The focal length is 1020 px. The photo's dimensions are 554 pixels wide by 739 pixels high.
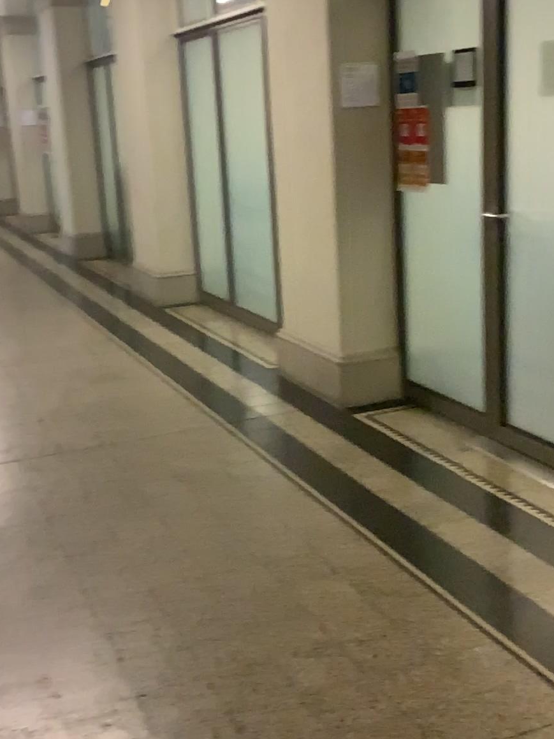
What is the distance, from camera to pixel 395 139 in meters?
4.86

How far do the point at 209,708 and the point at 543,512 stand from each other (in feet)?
5.39

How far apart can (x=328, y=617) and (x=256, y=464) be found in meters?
1.41

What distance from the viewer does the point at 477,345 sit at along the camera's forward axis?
14.8 feet

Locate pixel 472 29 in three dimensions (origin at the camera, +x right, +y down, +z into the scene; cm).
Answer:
(81, -140, 417)

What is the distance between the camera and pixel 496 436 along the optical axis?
4504 mm

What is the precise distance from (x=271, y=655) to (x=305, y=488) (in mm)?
1303

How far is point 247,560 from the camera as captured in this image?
140 inches

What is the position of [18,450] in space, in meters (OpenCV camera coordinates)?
(-1.22, 0.38, 4.79)

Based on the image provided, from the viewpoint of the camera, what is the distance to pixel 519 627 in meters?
3.02

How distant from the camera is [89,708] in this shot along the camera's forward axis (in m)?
2.72

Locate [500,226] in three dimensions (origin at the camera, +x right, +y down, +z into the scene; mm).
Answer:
(926, -595, 4212)

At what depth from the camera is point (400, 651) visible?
2.94 meters

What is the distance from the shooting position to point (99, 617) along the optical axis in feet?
10.5

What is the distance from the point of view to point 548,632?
2.98m
